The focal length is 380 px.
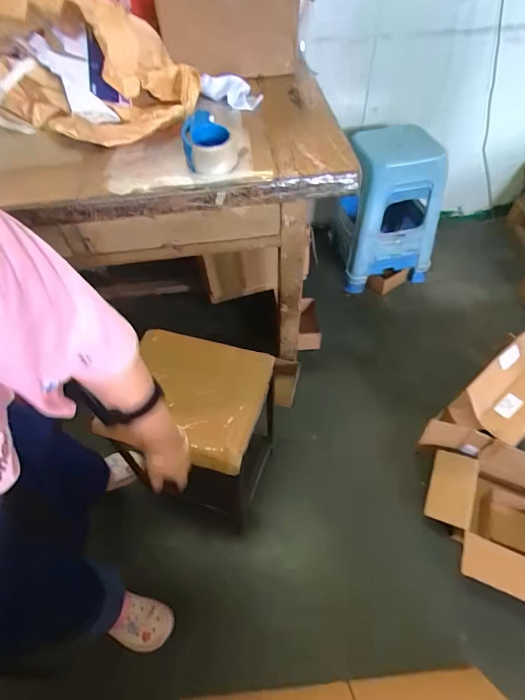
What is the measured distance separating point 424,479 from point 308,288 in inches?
32.82

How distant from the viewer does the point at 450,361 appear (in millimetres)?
1396

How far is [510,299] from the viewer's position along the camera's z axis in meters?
1.472

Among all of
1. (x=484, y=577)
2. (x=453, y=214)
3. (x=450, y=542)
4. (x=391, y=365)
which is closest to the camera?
(x=484, y=577)

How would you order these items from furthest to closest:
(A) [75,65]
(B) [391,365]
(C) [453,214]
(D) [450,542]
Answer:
(C) [453,214]
(B) [391,365]
(D) [450,542]
(A) [75,65]

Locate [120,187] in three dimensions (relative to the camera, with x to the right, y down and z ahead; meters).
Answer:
(-0.276, -0.314, 0.744)

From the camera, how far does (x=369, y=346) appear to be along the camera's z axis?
1.475 meters

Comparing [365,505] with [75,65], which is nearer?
[75,65]

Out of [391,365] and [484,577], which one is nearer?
[484,577]

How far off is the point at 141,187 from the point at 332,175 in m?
0.373

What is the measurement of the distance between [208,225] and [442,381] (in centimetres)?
100.0

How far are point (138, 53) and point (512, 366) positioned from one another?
4.049 feet

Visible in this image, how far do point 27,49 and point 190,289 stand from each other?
82.4 cm

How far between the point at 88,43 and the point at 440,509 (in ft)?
4.651

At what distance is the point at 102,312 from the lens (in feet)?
1.196

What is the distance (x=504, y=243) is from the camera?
155.7 centimetres

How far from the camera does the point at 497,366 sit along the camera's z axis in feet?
3.581

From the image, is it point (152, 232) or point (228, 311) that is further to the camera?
point (228, 311)

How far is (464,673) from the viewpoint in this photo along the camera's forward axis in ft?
2.816

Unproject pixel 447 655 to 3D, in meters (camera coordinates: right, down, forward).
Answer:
(0.447, 0.737, 0.928)

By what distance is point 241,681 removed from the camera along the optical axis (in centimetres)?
93.1

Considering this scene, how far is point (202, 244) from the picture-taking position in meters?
0.926

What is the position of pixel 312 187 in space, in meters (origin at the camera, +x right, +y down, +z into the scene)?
(0.099, -0.325, 0.767)
